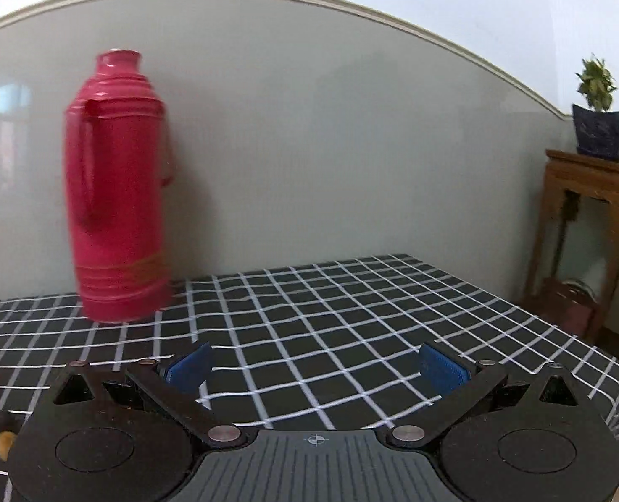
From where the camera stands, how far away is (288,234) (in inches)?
23.14

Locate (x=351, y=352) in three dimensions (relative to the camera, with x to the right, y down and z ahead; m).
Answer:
(0.046, 0.112, 0.335)

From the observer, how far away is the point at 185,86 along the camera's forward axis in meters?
0.447

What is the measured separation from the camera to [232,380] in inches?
10.94

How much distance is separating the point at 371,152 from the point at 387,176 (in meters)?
0.065

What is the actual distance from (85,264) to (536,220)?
1.341 meters

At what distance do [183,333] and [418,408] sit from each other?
27.5 centimetres

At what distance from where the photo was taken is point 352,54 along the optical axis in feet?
1.789

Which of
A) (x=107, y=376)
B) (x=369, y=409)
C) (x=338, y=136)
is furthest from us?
(x=338, y=136)

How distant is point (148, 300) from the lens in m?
0.383

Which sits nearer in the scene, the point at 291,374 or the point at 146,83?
the point at 291,374

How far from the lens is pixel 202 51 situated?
44.0 centimetres

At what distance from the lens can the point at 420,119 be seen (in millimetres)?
647

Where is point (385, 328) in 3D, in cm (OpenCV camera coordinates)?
(9.8, 9.9, 38.5)

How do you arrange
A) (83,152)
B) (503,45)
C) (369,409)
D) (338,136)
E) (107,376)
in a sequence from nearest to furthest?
(107,376), (369,409), (83,152), (338,136), (503,45)

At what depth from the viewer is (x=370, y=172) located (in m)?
0.626

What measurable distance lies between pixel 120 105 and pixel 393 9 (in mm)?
636

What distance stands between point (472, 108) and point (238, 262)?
0.715 metres

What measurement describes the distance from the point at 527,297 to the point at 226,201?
962mm

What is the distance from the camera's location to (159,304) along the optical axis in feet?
1.310

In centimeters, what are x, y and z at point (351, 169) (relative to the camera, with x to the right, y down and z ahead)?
(8.3, -16.3, 60.8)

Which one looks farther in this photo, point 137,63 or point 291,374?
point 137,63

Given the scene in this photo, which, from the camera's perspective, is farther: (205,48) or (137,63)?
(205,48)
